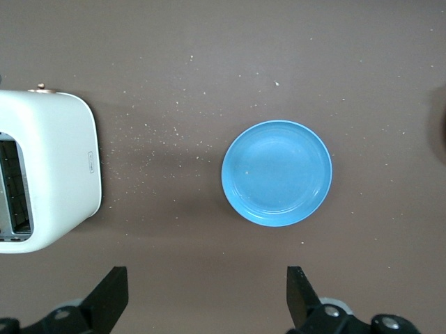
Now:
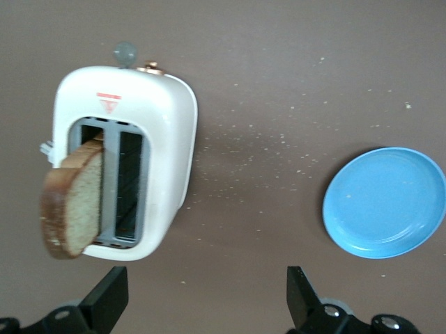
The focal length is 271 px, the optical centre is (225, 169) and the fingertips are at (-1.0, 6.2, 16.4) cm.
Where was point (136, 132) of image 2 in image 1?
[10, 139]
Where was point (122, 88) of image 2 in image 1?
out of view
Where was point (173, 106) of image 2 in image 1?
[38, 114]
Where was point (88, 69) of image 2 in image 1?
out of view
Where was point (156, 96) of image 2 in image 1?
[16, 106]
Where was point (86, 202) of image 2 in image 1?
out of view
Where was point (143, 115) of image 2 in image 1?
[8, 123]
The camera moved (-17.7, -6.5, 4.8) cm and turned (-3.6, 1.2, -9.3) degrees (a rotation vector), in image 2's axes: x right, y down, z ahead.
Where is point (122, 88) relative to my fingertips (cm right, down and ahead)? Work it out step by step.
Same point in image 1: out of view, so can't triangulate
Depth ~ 26.3 cm
Right of the camera ~ -10.1 cm
Down from the camera ~ -8.0 cm
Offset = (right, down, depth) - fingertips = (-10.1, -8.0, 26.3) - (-1.0, 6.2, 16.4) = (-9.1, -14.2, 9.9) cm
Would closing now pinch that exact spot? no
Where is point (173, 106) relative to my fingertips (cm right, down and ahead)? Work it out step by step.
Same point in image 1: (38, 114)
Lens distortion: small
Without the rotation = (38, 114) rotated by (3.6, -1.2, 9.3) degrees = (39, 64)
Disparity in x = 39 - 173 = -134 px
Pixels from centre = 39 - 225 = -186 px
Depth = (focal length * move right - pixels from centre * move ahead) / disparity = (271 * (-17.7) - (-186) * 4.8) / (-134) = (-4796.7 - (-892.8)) / (-134) = -3903.9 / (-134) = 29.1 cm
Right of the camera = (x - centre x) * depth / focal length = (173 - 225) * 29.1 / 271 = -5.6 cm
Down from the camera = (y - centre y) * depth / focal length = (106 - 169) * 29.1 / 271 = -6.8 cm
Offset = (right, down, depth) - fingertips = (-5.6, -6.8, 29.1) - (-1.0, 6.2, 16.4) = (-4.6, -13.0, 12.7) cm
Would closing now pinch that exact spot? no
